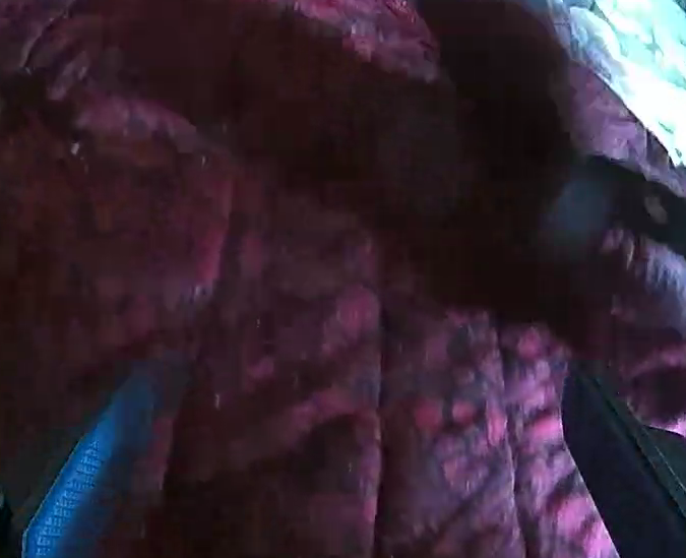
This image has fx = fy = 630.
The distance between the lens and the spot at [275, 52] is 23cm.
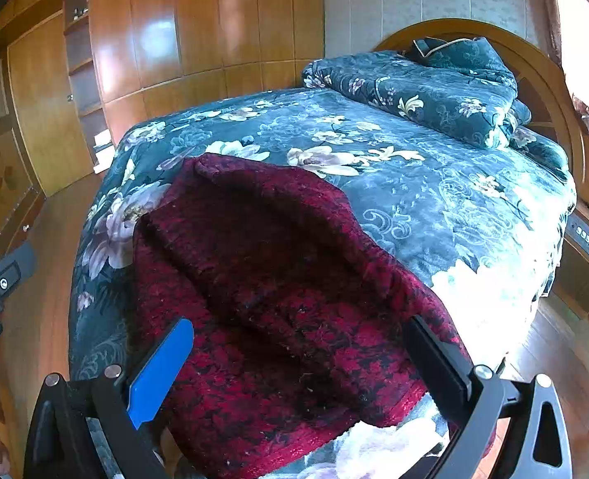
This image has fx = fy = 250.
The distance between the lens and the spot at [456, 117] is 69cm.
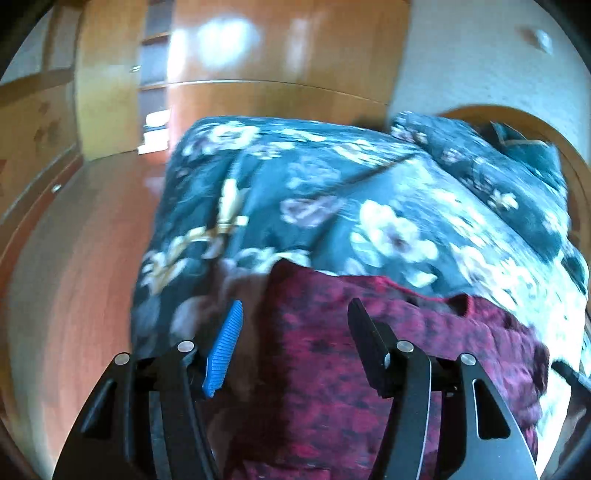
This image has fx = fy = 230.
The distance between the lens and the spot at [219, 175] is 37cm.
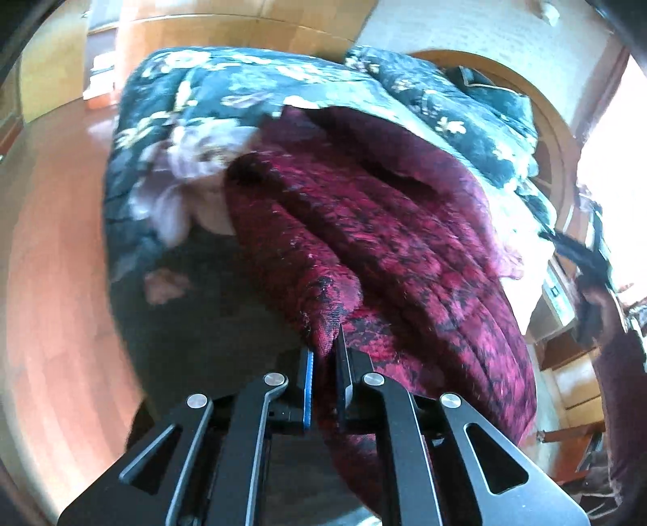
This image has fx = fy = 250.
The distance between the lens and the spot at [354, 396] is 7cm.
